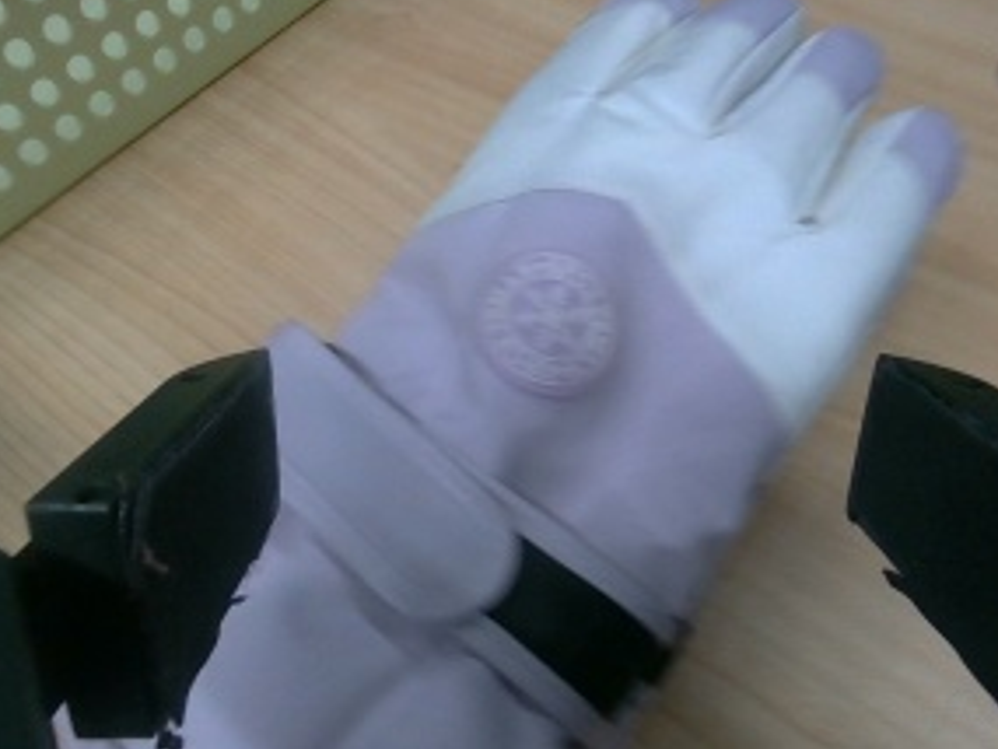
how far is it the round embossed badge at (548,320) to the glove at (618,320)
1.4 cm.
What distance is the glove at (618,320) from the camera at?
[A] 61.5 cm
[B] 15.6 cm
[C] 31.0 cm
[B]
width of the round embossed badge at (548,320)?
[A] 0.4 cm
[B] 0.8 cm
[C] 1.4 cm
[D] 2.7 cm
[D]
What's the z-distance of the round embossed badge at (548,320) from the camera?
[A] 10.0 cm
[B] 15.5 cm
[B]
